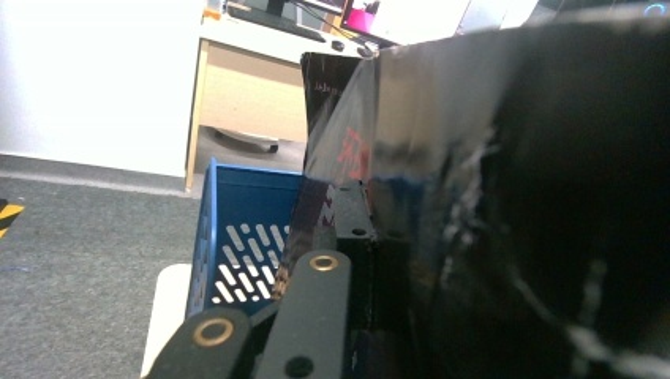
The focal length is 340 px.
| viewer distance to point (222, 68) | 1.35 m |
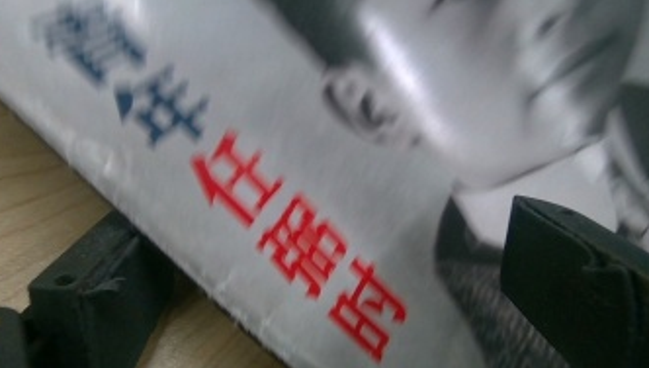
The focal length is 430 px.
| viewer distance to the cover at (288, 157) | 0.09 m |
